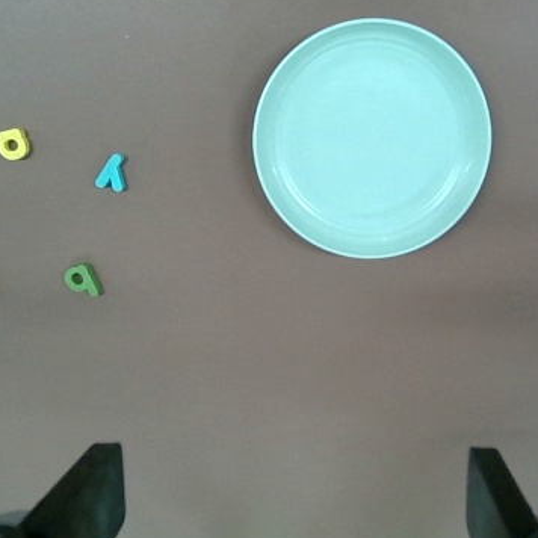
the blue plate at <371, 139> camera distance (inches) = 19.9
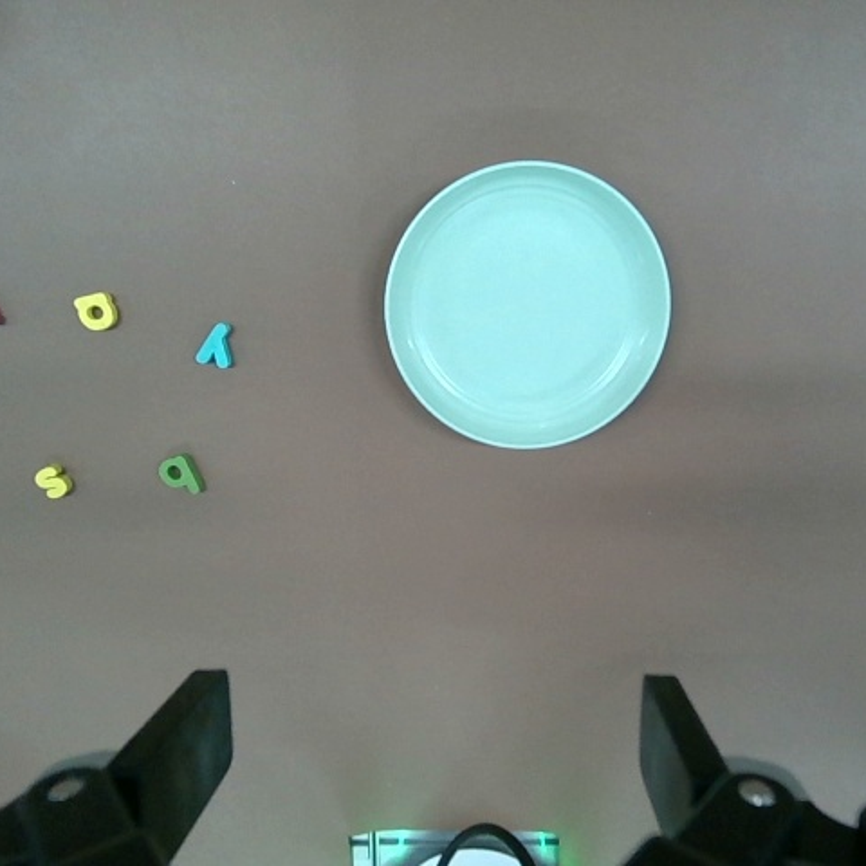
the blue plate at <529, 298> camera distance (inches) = 19.8
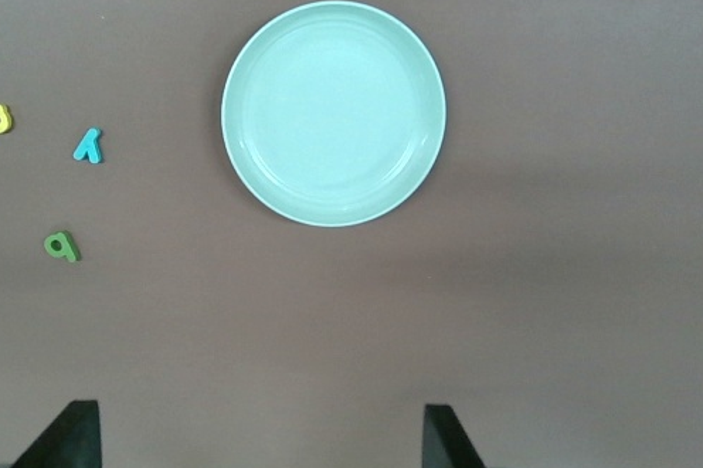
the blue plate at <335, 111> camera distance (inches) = 19.8
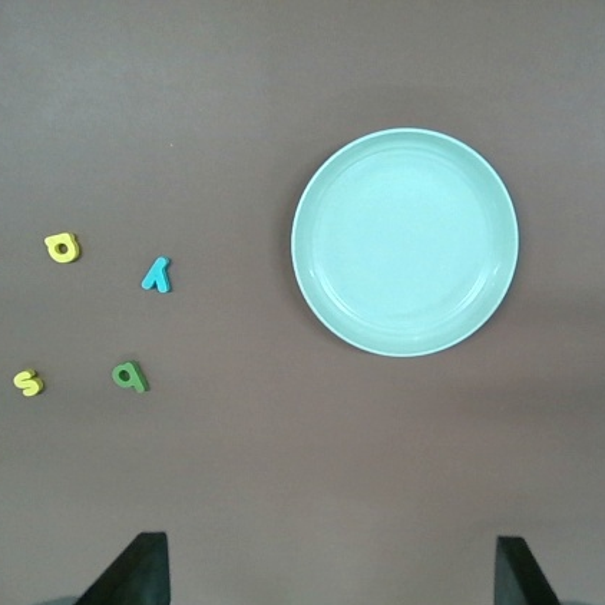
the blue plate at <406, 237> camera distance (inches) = 19.8
